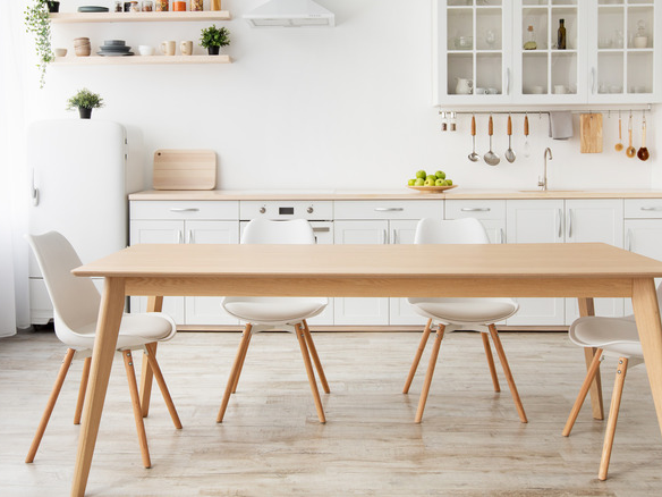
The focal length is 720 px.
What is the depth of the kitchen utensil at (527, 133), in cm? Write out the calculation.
Edge pixels: (526, 114), (526, 157)
True span ~ 30.9 cm
Apparent span = 157 - 114 = 43 px
Distance from the camera = focal length * true span / apparent span = 720 * 30.9 / 43 = 517.4 cm
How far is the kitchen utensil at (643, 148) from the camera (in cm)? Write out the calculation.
Edge pixels: (643, 114), (643, 161)
True span ~ 33.2 cm
Apparent span = 161 - 114 = 47 px
Distance from the camera = focal length * true span / apparent span = 720 * 33.2 / 47 = 508.6 cm
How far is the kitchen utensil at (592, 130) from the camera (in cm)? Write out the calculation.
Edge pixels: (590, 112), (591, 153)
True span ~ 28.9 cm
Apparent span = sqrt((591 - 590)**2 + (153 - 112)**2) = 41 px
Distance from the camera = focal length * true span / apparent span = 720 * 28.9 / 41 = 507.5 cm
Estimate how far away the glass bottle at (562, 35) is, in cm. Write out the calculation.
Edge pixels: (562, 18), (561, 49)
True span ~ 20.8 cm
Apparent span = sqrt((562 - 561)**2 + (49 - 18)**2) = 31 px
Distance from the camera = focal length * true span / apparent span = 720 * 20.8 / 31 = 483.1 cm
